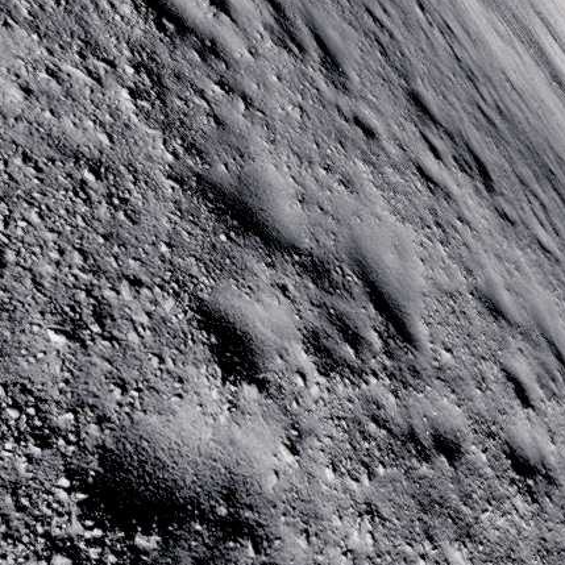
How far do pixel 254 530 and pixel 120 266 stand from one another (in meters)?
1.70

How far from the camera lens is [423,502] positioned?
3.24 meters

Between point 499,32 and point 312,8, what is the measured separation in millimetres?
18799

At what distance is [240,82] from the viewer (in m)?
4.31

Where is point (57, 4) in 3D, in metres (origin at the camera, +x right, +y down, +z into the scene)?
(-1.63, -2.03, 3.22)

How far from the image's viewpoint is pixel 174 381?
96.4 inches

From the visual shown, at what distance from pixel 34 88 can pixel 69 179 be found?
673 millimetres

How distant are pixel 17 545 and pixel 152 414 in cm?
75

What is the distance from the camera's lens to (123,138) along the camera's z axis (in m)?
3.03

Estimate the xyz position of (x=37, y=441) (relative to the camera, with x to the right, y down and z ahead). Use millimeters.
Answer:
(-1084, 712, 1928)

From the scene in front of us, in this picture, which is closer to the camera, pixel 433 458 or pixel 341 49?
pixel 433 458

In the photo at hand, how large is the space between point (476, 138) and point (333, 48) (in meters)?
4.42

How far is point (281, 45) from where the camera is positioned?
5266 millimetres

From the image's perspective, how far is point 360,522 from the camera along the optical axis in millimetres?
2799

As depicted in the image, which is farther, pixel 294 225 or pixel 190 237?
pixel 294 225

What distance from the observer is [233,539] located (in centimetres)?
225

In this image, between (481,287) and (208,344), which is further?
(481,287)

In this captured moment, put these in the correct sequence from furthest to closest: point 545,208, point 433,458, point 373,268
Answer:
point 545,208, point 373,268, point 433,458

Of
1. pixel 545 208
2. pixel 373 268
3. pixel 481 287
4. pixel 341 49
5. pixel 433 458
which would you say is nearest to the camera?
pixel 433 458

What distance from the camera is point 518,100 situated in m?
14.7

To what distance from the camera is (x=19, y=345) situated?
6.75 ft

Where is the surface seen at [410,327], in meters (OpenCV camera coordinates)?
(1.32, 0.46, 4.24)

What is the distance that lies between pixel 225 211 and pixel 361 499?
2.34 m
